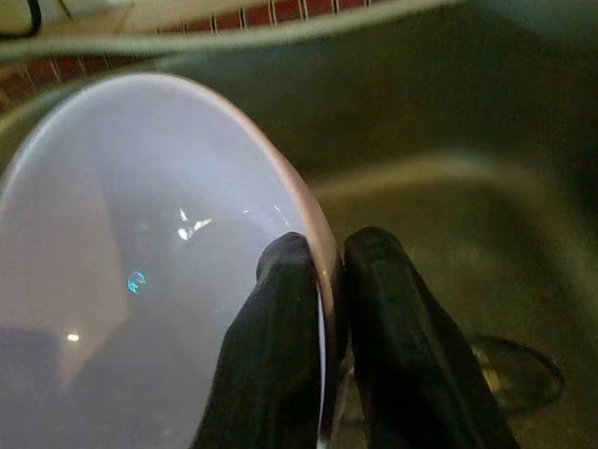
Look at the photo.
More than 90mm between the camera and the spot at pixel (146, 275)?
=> yes
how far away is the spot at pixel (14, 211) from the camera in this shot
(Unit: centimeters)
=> 13.9cm
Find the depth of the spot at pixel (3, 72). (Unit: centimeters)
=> 24.4cm
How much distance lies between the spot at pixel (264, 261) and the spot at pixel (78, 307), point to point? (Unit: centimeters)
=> 11.3cm
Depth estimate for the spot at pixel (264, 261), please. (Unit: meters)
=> 0.079m
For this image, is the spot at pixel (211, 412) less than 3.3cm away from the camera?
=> no
